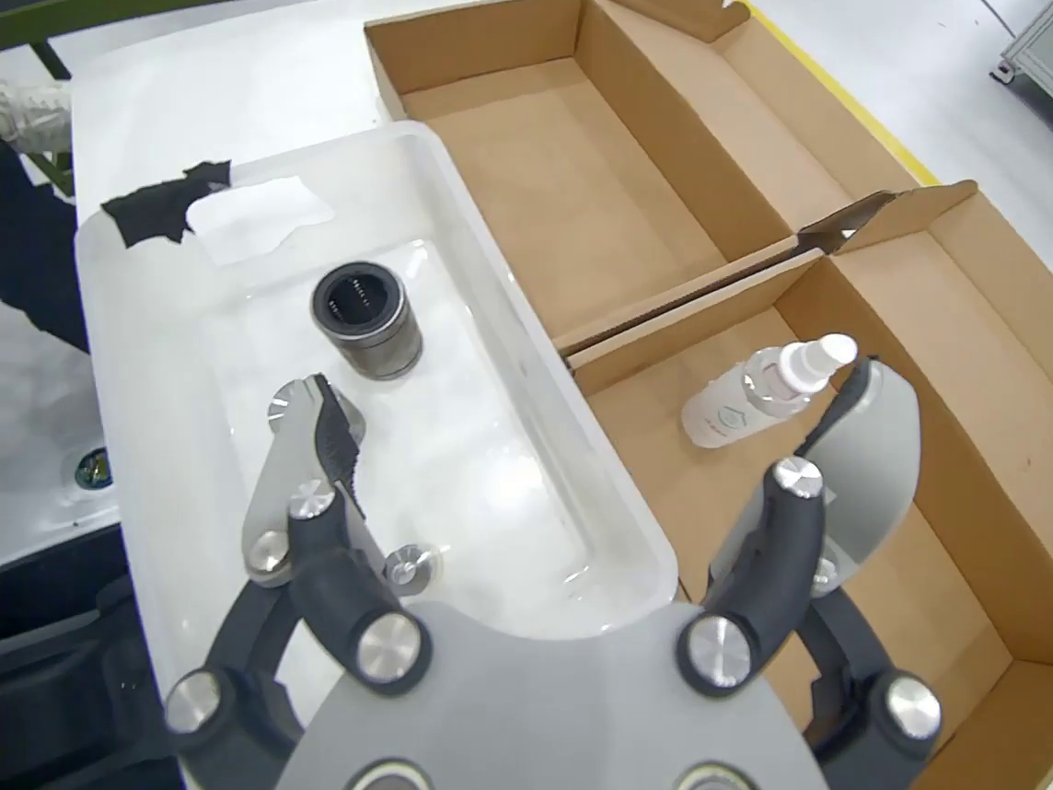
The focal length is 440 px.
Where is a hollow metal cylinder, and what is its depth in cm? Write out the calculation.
Pixel: (365, 295)
Opposite edges: (331, 272), (413, 364)
Apparent size = √((413 − 331)² + (364 − 272)²) = 123 px
True size ≈ 7.5 cm
Depth = focal length × true size ÷ apparent size = 440 × 7.5 ÷ 123 = 26.8 cm
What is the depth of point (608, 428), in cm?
30.1
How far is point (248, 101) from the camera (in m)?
0.384
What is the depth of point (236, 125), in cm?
37.0
